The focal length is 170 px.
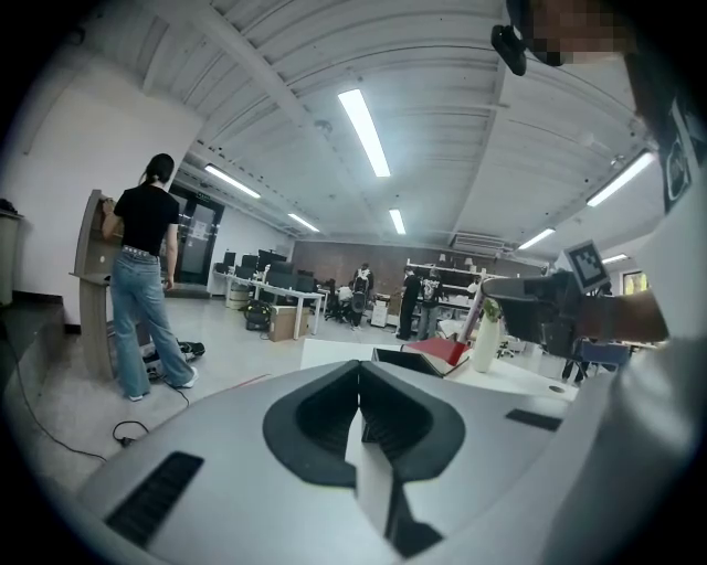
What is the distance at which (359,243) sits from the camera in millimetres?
5072

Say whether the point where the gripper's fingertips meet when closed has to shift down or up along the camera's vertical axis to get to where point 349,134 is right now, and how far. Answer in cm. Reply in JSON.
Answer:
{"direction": "up", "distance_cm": 196.8}

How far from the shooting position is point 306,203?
3892 mm

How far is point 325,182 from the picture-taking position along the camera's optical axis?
293.0cm

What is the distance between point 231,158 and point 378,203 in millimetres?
3051

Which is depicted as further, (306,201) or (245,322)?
(306,201)

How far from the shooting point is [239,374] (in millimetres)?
1270

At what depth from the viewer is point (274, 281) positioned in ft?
8.917

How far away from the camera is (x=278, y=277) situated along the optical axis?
8.807 ft

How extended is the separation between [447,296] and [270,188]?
5.005 meters

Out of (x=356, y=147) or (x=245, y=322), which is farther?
(x=245, y=322)

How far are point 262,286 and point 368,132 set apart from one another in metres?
2.762

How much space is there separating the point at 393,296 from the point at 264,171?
432.8cm

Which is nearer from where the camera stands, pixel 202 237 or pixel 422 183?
pixel 422 183

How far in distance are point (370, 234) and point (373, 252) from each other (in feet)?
1.894

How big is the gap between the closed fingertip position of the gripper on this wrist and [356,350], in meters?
0.493

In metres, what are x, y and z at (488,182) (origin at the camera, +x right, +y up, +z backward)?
(2.058, 1.554, -1.959)

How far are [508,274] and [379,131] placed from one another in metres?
4.435

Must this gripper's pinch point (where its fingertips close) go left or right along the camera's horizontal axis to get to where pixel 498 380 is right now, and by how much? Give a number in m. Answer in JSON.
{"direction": "right", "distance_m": 0.435}

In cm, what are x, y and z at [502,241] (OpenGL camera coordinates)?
(368.3, 104.3, -337.1)

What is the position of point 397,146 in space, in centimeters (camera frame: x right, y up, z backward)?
(53.9, 180.6, -181.7)

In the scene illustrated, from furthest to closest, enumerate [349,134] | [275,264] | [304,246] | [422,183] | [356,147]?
[304,246], [275,264], [422,183], [356,147], [349,134]

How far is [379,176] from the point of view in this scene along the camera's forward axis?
199.3 centimetres

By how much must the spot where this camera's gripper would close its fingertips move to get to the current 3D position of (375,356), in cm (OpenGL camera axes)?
(2.0, -6.0, -12.9)

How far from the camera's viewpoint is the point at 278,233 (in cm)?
521.8

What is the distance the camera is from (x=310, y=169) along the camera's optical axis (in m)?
2.561

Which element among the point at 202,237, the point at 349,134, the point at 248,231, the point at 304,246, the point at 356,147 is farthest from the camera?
the point at 304,246
